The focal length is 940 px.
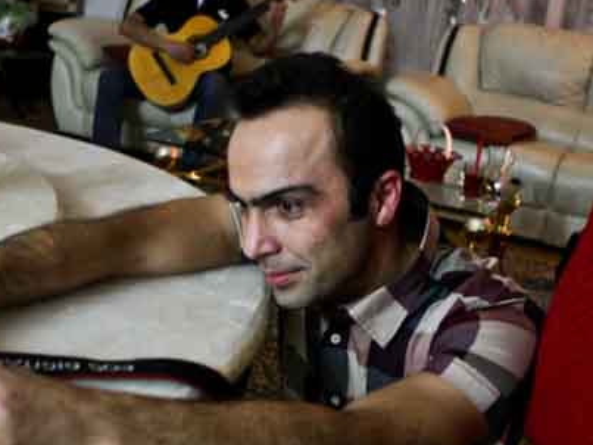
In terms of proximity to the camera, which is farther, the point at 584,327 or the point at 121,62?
the point at 121,62

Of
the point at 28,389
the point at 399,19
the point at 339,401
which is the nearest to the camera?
the point at 28,389

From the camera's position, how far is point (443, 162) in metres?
3.29

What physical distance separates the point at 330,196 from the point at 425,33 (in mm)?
4719

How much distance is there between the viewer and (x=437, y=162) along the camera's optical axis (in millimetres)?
3258

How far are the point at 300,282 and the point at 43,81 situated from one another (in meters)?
5.33

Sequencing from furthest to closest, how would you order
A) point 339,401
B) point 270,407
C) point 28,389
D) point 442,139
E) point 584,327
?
point 442,139, point 339,401, point 584,327, point 270,407, point 28,389

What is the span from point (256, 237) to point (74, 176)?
564 mm

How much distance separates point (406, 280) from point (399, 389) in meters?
0.23

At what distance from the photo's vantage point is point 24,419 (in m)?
0.65

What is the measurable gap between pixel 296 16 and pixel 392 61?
0.88 m

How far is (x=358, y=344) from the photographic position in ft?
3.73

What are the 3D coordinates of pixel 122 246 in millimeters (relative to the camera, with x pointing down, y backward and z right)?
(29, -1096, -205)

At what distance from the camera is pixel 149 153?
182 inches

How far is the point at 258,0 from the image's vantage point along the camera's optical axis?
16.7 feet

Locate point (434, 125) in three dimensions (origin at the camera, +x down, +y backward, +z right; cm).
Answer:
(-45, -438, 64)

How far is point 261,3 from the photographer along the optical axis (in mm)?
4522

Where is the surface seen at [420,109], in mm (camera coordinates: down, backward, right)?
(-529, -4425, 577)

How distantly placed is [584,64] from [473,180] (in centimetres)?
206

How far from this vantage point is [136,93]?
4517 millimetres

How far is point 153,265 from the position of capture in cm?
113

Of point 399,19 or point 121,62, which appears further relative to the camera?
point 399,19

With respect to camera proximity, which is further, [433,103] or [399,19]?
[399,19]
